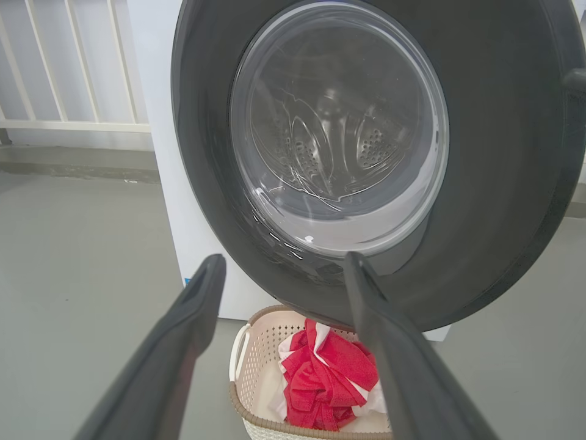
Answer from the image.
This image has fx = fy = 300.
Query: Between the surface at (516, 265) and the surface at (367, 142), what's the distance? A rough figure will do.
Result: 296 millimeters
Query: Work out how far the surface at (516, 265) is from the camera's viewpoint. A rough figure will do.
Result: 255 millimeters
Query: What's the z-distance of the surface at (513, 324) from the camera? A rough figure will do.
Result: 731 millimeters
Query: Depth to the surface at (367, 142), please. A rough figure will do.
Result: 490 millimeters
